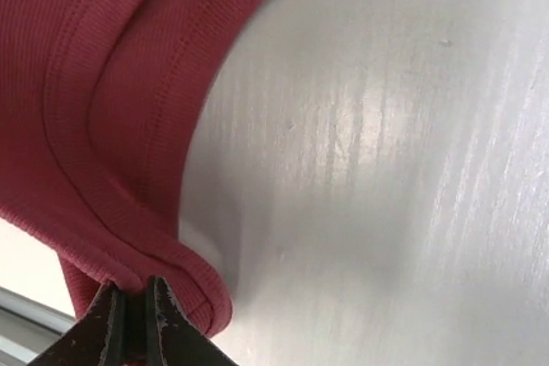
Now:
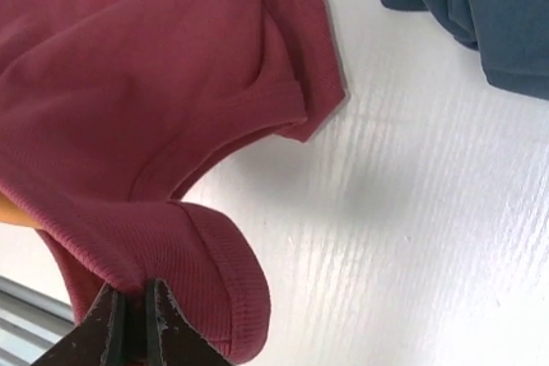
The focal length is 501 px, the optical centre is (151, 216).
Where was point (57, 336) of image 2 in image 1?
[1, 337]
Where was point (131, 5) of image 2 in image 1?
out of view
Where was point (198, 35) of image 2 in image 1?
out of view
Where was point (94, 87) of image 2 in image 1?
out of view
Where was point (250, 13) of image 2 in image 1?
out of view
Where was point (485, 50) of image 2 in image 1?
out of view
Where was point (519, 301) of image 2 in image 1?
out of view
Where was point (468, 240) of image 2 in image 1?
out of view
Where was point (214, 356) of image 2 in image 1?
on the gripper
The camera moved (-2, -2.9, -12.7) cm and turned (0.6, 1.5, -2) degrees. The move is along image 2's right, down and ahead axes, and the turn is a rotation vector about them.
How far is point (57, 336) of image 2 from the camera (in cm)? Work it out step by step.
In image 1: (1, 337)
Lens distortion: small
With the camera's turn undone = (1, 337) rotated by (-0.6, -1.5, 2) degrees = (-18, 338)
Disparity in x = -18 − 57 = -75 px
Pixels from centre = -18 − 151 = -169 px
Depth = (focal length × move right − pixels from centre × move ahead) ÷ disparity = (501 × (-2) − (-169) × (-12.7)) ÷ (-75) = (-1002 − 2146.3) ÷ (-75) = -3148.3 ÷ (-75) = 42.0 cm
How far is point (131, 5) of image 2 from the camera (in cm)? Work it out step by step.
In image 1: out of view, so can't triangulate
Depth by eye ≈ 24.0 cm
